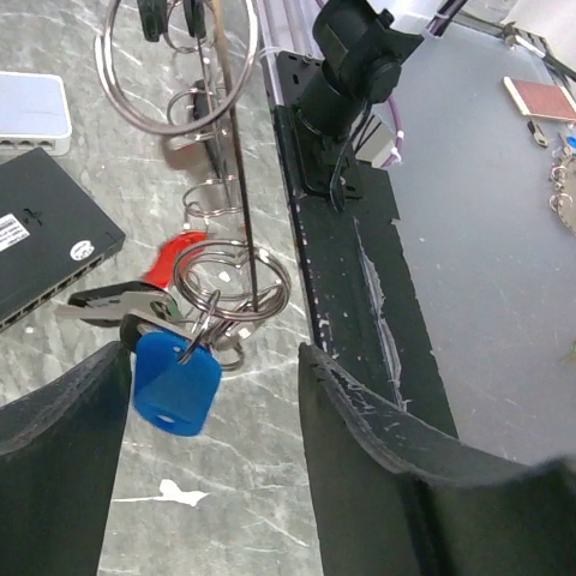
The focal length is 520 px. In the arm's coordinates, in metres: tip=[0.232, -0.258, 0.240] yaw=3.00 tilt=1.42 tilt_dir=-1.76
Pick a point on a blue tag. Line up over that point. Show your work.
Blue tag: pixel (174, 387)
Spot straight below the gripper: (116, 481)
Gap right in the image ≈ -0.010 m (as if seen from straight overhead; perspective puts the point's pixel right of the landing spot)
Gap up in the image ≈ -0.008 m (as if seen from straight overhead; perspective puts the point's pixel above the landing spot)
Image right, in the arm's axes = (cos(yaw), sin(yaw)) = (cos(3.00), sin(3.00)) = (-0.990, 0.141)
Image up, in the arm's axes = (-sin(yaw), cos(yaw)) = (-0.141, -0.990)
Move = gap right × image right + gap up × image up = -0.010 × (-0.990, 0.141) + (-0.008) × (-0.141, -0.990) = (0.011, 0.007) m
New position = tip + move = (0.232, -0.258) + (0.011, 0.007) = (0.243, -0.251) m
Distance to move = √(0.011² + 0.007²) = 0.013 m
Lined up before the move (within 0.02 m)? 0.013 < 0.02, so yes
